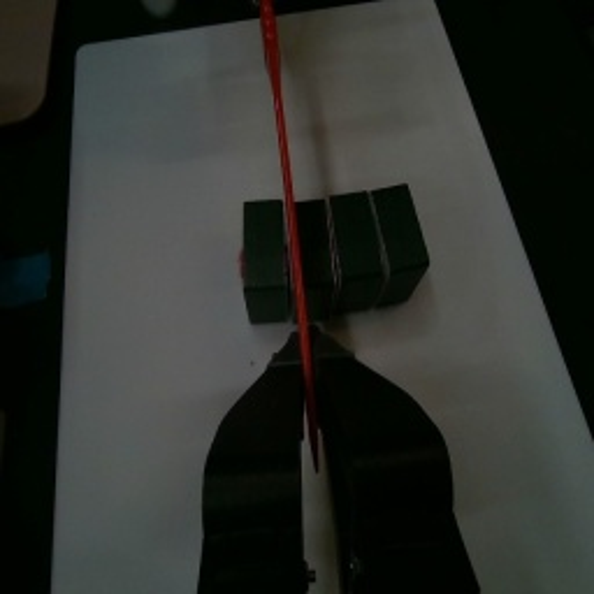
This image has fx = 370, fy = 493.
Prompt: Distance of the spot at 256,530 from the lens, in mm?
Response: 71

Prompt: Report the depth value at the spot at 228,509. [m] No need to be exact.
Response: 0.07

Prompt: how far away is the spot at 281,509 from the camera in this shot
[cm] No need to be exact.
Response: 7

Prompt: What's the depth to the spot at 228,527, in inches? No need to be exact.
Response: 3

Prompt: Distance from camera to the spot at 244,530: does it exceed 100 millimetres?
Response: No

